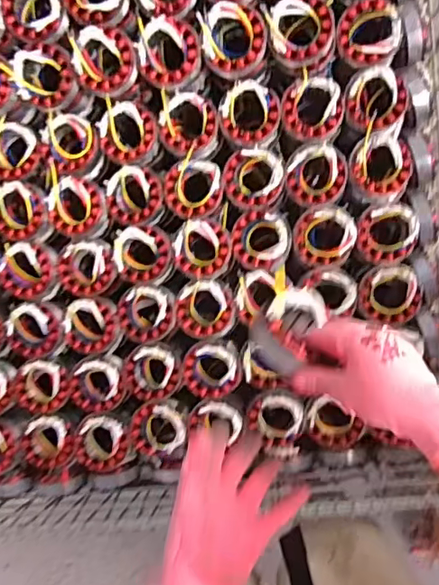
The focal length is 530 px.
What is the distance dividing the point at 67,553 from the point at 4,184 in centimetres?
93.9

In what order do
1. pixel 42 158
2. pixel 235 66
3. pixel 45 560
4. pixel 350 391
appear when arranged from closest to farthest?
1. pixel 350 391
2. pixel 235 66
3. pixel 42 158
4. pixel 45 560

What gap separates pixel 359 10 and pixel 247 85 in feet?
0.598

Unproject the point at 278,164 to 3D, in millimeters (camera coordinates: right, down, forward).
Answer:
(83, -179, 754)

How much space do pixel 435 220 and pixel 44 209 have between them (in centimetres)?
58.7

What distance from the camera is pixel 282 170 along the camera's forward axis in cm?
75.9

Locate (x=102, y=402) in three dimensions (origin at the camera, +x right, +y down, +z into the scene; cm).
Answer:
(-18.2, 17.1, 81.2)

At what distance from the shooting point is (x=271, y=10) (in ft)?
2.305

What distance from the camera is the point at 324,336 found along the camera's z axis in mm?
442

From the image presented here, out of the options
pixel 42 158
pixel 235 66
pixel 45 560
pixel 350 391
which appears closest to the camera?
pixel 350 391

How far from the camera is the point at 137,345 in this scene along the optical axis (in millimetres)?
800

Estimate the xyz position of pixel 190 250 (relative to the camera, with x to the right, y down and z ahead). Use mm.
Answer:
(-45, -64, 817)

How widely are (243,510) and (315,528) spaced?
1.272ft

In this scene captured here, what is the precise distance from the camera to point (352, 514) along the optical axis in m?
0.721

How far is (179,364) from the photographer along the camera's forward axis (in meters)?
0.799

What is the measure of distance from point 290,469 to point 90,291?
0.419 metres

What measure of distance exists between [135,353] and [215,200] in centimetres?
25.7

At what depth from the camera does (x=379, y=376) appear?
1.320 ft

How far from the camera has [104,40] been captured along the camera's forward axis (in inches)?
28.18

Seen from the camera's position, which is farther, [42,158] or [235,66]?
[42,158]

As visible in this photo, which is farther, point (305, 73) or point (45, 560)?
point (45, 560)

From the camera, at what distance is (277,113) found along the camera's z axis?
766 millimetres

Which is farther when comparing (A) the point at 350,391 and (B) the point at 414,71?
(B) the point at 414,71
